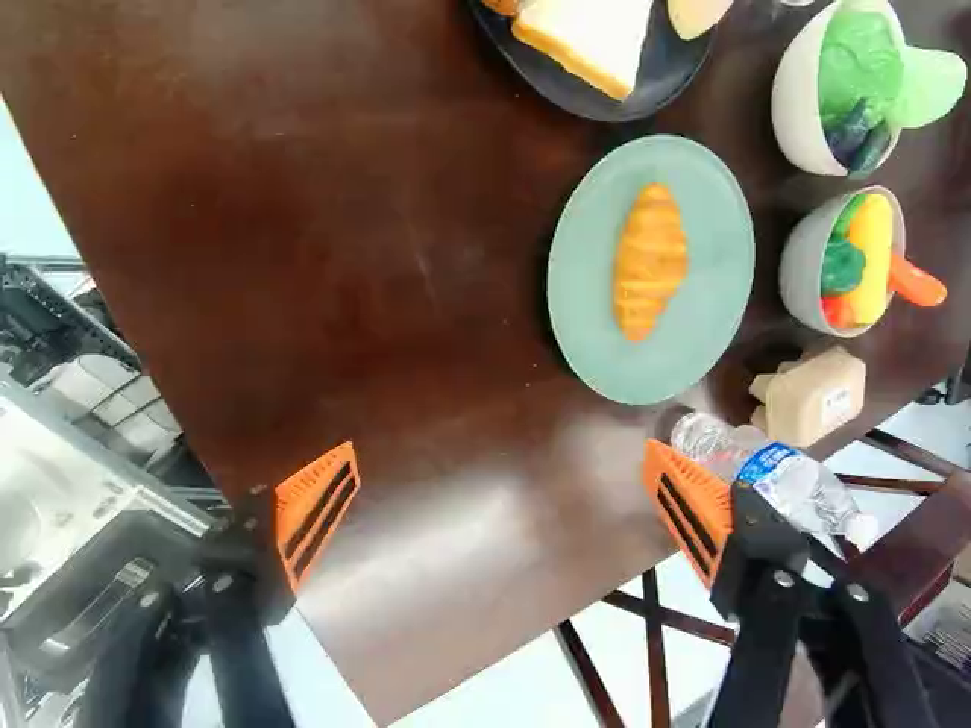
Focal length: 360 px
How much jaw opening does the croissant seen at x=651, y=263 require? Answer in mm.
66 millimeters
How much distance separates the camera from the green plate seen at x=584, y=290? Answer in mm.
355 millimeters
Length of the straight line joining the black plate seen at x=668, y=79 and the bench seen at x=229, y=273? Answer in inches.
15.9 inches
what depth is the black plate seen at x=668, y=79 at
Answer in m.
0.327 meters
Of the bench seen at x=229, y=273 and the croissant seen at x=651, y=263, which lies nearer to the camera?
the bench
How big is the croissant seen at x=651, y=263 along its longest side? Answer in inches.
5.6 inches
